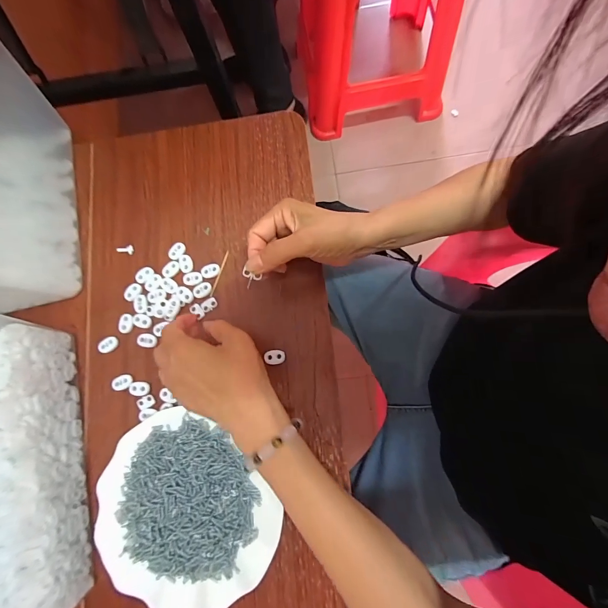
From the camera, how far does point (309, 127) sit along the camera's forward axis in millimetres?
970

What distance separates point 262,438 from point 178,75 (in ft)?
1.73

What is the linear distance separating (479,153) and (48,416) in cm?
112.0

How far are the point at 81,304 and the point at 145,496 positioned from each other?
23.3 cm

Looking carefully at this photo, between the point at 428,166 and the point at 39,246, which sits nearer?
the point at 39,246

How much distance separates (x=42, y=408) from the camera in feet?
1.04

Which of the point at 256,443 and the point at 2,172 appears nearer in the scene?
the point at 256,443

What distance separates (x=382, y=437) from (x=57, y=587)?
38.6 cm

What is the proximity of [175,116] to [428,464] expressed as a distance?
650 mm

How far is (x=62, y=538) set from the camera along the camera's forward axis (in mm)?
308

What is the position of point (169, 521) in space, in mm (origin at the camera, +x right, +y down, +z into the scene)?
(-131, 211, 313)

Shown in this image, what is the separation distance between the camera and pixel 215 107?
535 mm

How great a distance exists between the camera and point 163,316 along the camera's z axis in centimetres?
37.7

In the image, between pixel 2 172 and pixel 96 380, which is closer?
pixel 96 380

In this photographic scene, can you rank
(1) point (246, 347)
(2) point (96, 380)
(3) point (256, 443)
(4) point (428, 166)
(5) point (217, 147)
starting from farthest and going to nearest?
(4) point (428, 166) > (5) point (217, 147) > (2) point (96, 380) > (1) point (246, 347) > (3) point (256, 443)

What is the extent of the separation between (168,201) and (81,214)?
0.377 ft

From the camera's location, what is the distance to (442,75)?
0.85 metres

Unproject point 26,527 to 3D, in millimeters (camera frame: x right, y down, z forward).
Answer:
(-243, 196, 282)

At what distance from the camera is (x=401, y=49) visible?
3.504 feet

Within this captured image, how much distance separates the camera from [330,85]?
33.11 inches

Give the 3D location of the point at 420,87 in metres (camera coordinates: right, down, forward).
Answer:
(0.311, -0.577, 0.857)

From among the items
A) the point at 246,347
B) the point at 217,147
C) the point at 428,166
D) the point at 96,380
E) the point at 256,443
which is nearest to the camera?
the point at 256,443

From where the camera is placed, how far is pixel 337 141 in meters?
0.97
